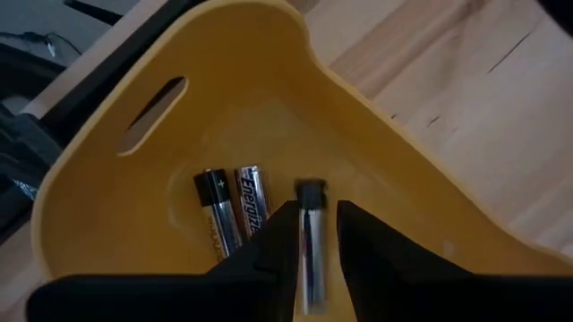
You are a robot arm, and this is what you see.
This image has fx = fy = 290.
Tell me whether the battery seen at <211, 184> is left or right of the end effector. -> That's left.
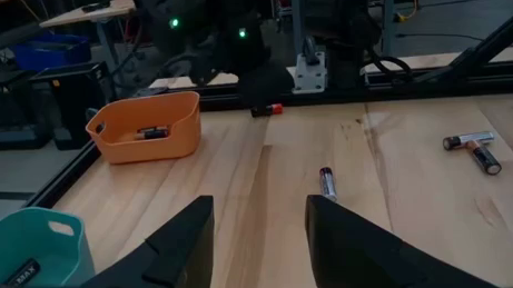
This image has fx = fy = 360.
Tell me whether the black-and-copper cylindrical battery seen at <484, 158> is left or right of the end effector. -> That's right.
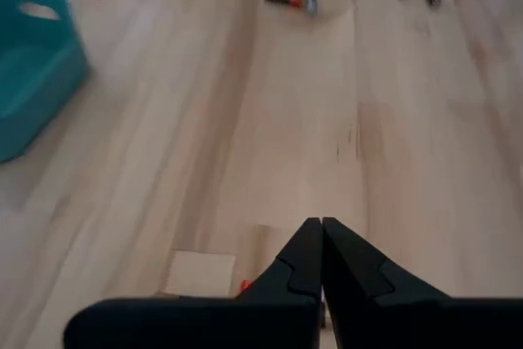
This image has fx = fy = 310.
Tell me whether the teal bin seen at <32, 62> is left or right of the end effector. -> That's left.
